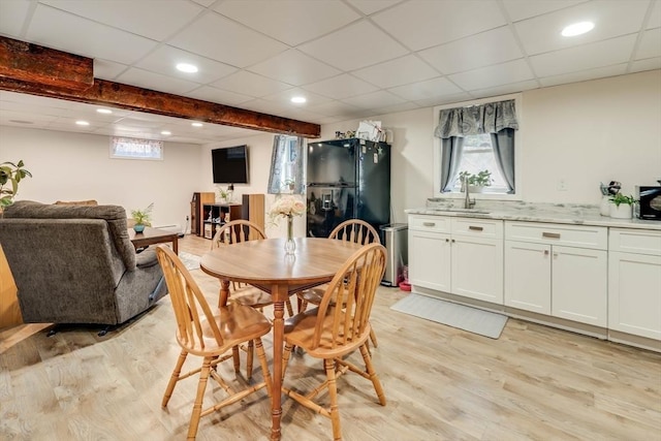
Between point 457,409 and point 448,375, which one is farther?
point 448,375

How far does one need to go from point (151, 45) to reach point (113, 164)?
5523 millimetres

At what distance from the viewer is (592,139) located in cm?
303

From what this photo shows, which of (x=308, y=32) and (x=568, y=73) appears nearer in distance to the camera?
(x=308, y=32)

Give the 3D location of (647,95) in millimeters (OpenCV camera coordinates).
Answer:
(2705, -1068, 2775)

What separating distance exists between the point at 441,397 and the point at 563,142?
2.74m

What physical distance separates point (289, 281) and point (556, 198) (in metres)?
3.00

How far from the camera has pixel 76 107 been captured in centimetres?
423

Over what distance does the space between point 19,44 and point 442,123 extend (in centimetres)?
385

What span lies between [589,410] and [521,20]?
2.29m

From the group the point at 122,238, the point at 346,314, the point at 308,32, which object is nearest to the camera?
the point at 346,314

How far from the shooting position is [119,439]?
5.21 feet

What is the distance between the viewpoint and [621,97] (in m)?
2.88

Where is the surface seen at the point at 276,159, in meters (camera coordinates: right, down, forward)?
(-1.01, -1.14, 6.05)

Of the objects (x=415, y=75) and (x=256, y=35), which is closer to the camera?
(x=256, y=35)

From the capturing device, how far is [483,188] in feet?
12.3

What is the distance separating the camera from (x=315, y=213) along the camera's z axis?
4285 millimetres

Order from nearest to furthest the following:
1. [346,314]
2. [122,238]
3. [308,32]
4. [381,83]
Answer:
[346,314]
[308,32]
[122,238]
[381,83]

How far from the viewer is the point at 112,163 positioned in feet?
22.2

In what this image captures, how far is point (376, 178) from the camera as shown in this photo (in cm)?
414

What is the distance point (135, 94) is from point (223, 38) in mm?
1602

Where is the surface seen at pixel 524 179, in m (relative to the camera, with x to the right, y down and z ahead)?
(2.04, -0.44, 3.43)

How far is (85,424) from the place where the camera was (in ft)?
5.54
